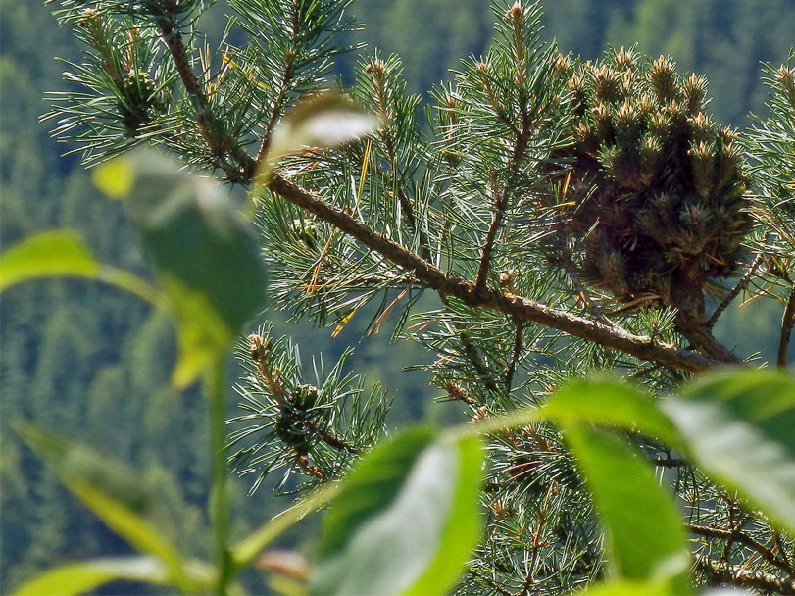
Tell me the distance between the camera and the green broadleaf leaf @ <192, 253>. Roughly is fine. roughly 56 cm
